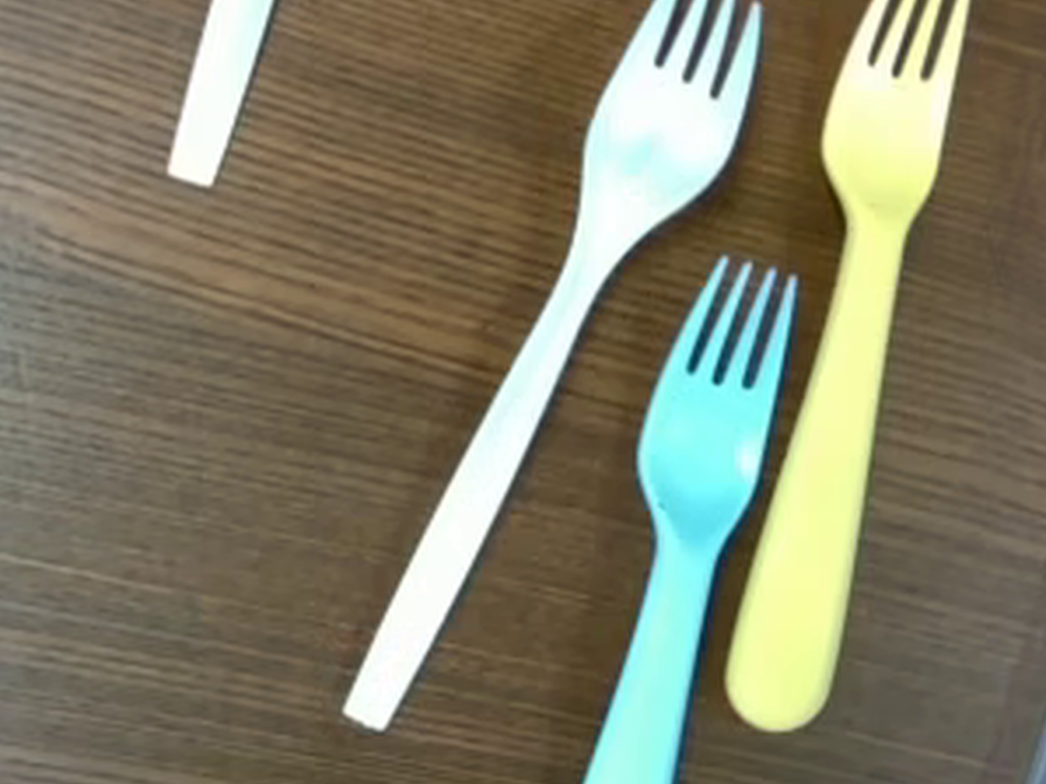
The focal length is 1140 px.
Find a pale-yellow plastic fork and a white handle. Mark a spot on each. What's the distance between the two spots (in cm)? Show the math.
Pale-yellow plastic fork: at (897, 78), depth ≈ 23.3 cm
White handle: at (484, 474), depth ≈ 22.6 cm
Offset in the image plane ≈ 11.8 cm
Depth offset = 23.3 − 22.6 = 0.7 cm
Total distance = √(offset in the image plane² + depth offset²) = √(11.8² + 0.7²) = 11.8 cm
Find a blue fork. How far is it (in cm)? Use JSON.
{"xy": [711, 414], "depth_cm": 22.8}
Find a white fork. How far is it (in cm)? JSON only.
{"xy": [673, 106], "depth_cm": 22.0}
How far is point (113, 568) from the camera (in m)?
0.218
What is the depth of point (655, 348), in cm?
23.2
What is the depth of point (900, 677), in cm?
23.7
